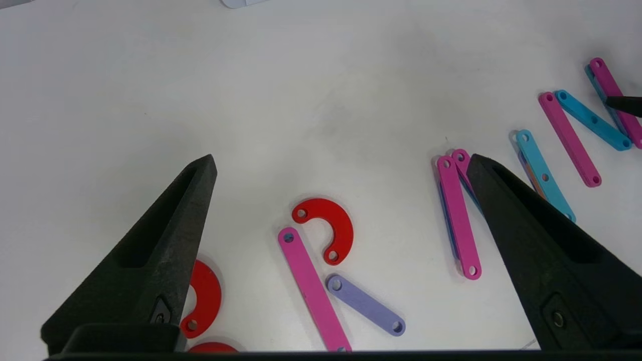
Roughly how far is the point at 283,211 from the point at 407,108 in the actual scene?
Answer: 18.1 centimeters
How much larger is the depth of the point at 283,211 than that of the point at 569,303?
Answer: 23.9 centimeters
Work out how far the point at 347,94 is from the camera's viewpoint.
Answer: 35.4 centimeters
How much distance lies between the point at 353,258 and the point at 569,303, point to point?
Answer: 24.8 centimeters
